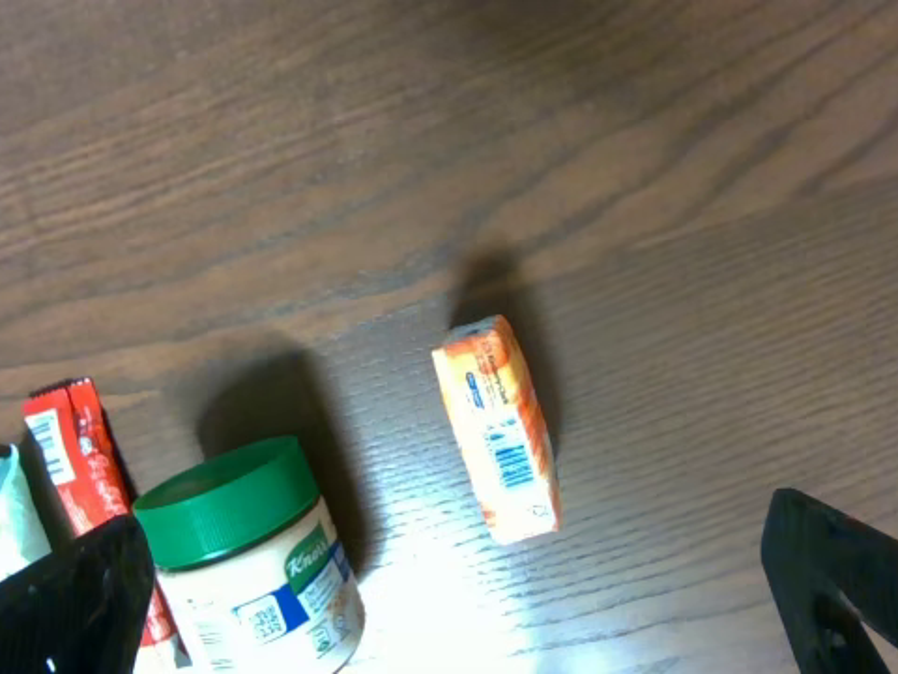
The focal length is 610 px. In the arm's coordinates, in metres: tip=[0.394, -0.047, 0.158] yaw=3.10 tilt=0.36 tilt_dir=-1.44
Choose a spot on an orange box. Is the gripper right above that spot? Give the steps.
Orange box: pixel (487, 386)
Spot straight below the gripper: (463, 412)
Error right in the image ≈ 0.008 m
Error up in the image ≈ 0.009 m
Image right, in the arm's axes = (cos(yaw), sin(yaw)) = (cos(3.10), sin(3.10)) = (-0.999, 0.042)
Image up, in the arm's axes = (-sin(yaw), cos(yaw)) = (-0.042, -0.999)
Move = error right × image right + error up × image up = 0.008 × (-0.999, 0.042) + 0.009 × (-0.042, -0.999) = (-0.008, -0.009) m
Target = tip + move = (0.394, -0.047) + (-0.008, -0.009) = (0.386, -0.056) m
Length of the move = √((-0.008)² + (-0.009)²) = 0.012 m
Lined up (within 0.02 m)? 0.012 < 0.02, so yes
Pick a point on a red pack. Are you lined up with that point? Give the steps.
Red pack: pixel (62, 410)
Spot straight below the gripper: (463, 412)
Error right in the image ≈ -0.180 m
Error up in the image ≈ -0.013 m
Image right, in the arm's axes = (cos(yaw), sin(yaw)) = (cos(3.10), sin(3.10)) = (-0.999, 0.042)
Image up, in the arm's axes = (-sin(yaw), cos(yaw)) = (-0.042, -0.999)
Move = error right × image right + error up × image up = -0.180 × (-0.999, 0.042) + (-0.013) × (-0.042, -0.999) = (0.180, 0.005) m
Target = tip + move = (0.394, -0.047) + (0.180, 0.005) = (0.574, -0.042) m
Length of the move = √(0.180² + 0.005²) = 0.180 m
Lined up (within 0.02 m)? 0.180 ≥ 0.02, so no
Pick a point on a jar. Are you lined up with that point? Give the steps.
Jar: pixel (253, 571)
Spot straight below the gripper: (463, 412)
Error right in the image ≈ -0.072 m
Error up in the image ≈ -0.056 m
Image right, in the arm's axes = (cos(yaw), sin(yaw)) = (cos(3.10), sin(3.10)) = (-0.999, 0.042)
Image up, in the arm's axes = (-sin(yaw), cos(yaw)) = (-0.042, -0.999)
Move = error right × image right + error up × image up = -0.072 × (-0.999, 0.042) + (-0.056) × (-0.042, -0.999) = (0.074, 0.053) m
Target = tip + move = (0.394, -0.047) + (0.074, 0.053) = (0.468, 0.006) m
Length of the move = √(0.074² + 0.053²) = 0.091 m
Lined up (within 0.02 m)? 0.091 ≥ 0.02, so no
